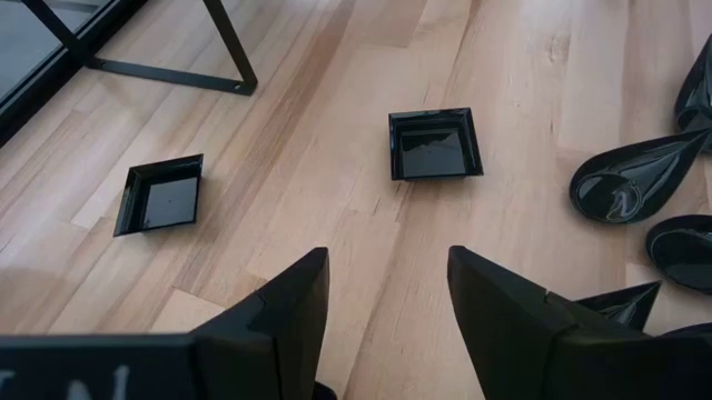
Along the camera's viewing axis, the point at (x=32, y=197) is 305 millimetres out.
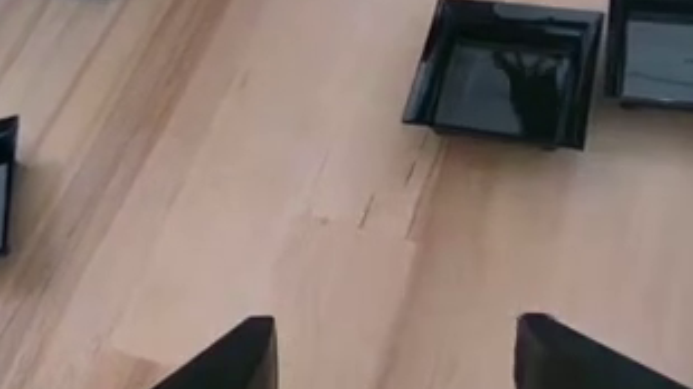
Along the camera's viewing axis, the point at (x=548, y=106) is 264 millimetres out.
